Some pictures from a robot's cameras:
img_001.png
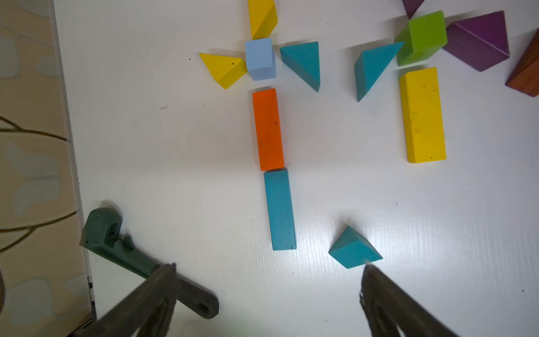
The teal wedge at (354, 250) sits 199mm from the camera.
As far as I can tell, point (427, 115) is 195mm from the camera.
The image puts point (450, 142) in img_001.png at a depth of 204mm.
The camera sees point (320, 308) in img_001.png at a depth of 235mm.
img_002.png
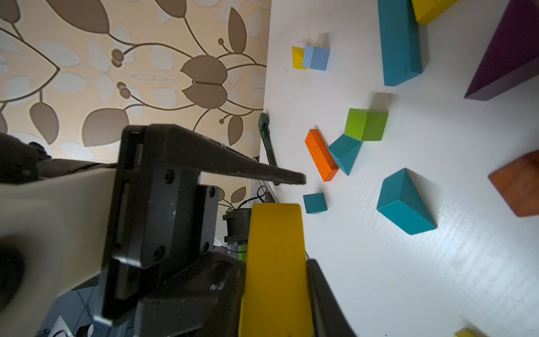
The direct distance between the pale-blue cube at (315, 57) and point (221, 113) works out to 471mm.
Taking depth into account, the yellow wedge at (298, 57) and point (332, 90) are 101mm apart.
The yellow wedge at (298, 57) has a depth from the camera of 337mm.
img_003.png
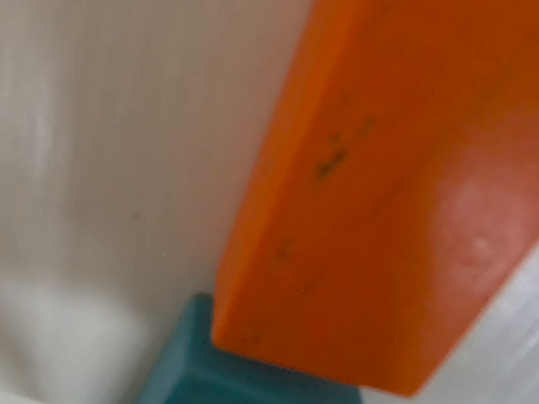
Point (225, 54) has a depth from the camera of 61mm.
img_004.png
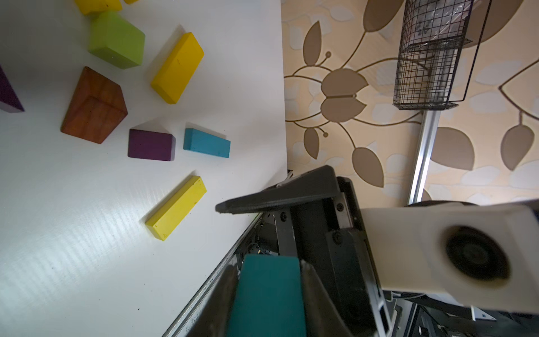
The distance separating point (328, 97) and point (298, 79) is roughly 117mm.
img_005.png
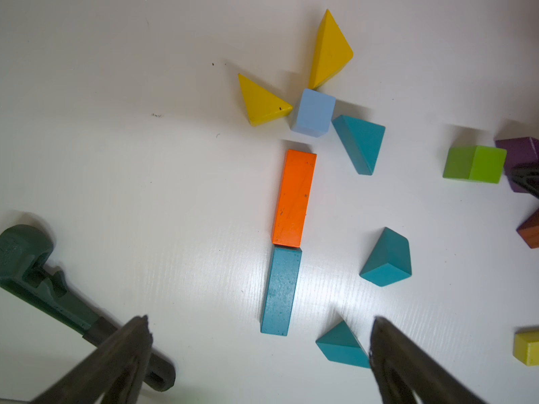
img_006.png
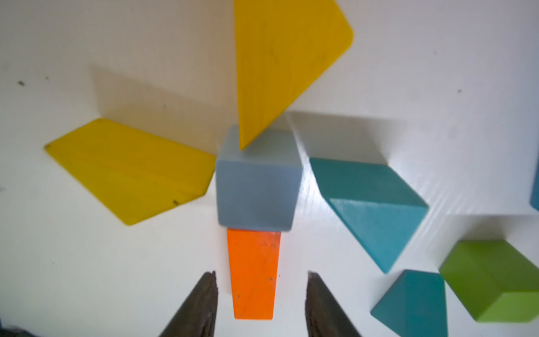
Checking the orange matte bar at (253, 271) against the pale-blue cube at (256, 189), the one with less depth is the pale-blue cube.
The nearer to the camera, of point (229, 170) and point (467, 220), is point (229, 170).
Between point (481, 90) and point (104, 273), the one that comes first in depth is point (481, 90).
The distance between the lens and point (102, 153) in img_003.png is 68mm.
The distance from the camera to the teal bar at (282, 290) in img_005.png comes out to 235mm.
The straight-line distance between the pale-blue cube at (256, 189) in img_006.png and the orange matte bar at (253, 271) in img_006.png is 72mm.
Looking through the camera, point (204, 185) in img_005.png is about 230mm away.
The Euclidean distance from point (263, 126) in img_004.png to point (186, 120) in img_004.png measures 242mm.
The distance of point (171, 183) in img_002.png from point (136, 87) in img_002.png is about 642mm.
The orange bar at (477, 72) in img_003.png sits 49mm from the camera.
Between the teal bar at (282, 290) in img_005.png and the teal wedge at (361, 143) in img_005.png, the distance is 154mm.
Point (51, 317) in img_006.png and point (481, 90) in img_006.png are 340mm apart.
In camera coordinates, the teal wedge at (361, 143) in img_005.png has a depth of 206mm.
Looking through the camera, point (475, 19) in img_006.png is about 73mm away.
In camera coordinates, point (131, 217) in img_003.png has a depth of 74mm.
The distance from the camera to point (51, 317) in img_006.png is 178mm.
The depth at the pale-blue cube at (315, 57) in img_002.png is 292mm.
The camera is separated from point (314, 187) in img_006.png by 109mm.
